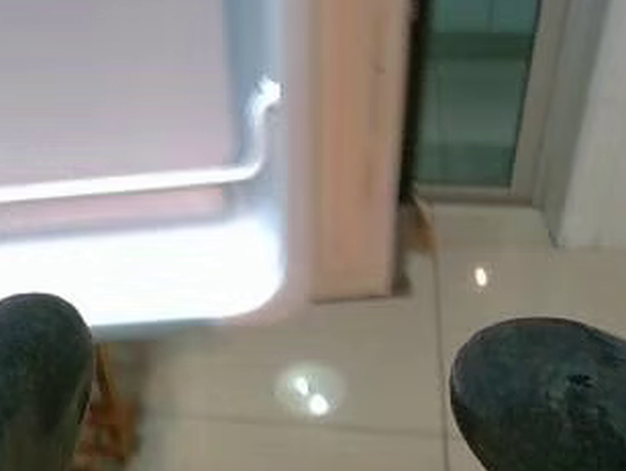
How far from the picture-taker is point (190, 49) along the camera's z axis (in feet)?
0.90

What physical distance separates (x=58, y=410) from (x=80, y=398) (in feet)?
0.04

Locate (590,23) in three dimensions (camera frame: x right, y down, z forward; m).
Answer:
(0.375, -0.288, 1.185)

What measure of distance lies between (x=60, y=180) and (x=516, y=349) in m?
0.23

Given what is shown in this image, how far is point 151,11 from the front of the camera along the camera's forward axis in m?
0.27

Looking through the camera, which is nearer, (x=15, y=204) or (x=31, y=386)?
(x=31, y=386)

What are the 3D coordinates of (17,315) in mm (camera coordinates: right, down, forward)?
(-34, 9, 92)

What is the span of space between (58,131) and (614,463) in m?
0.25

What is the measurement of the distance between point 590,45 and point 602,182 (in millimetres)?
219

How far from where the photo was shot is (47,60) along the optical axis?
0.27 meters

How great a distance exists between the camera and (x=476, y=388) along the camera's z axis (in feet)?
0.32

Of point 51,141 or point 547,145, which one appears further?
point 547,145

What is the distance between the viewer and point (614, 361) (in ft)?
0.27

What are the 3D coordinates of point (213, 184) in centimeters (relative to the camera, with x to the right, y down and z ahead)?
(-3.5, -1.8, 28.8)

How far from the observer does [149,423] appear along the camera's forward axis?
3.351ft

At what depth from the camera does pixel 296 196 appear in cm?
26.6

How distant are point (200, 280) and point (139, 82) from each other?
72 mm

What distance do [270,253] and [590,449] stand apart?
0.19m

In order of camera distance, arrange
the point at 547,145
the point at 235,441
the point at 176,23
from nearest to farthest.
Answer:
the point at 176,23
the point at 235,441
the point at 547,145

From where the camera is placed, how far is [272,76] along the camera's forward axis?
0.878 ft

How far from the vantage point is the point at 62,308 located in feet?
0.33

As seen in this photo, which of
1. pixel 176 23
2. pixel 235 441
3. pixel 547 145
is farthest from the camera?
pixel 547 145

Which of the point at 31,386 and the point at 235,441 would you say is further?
the point at 235,441
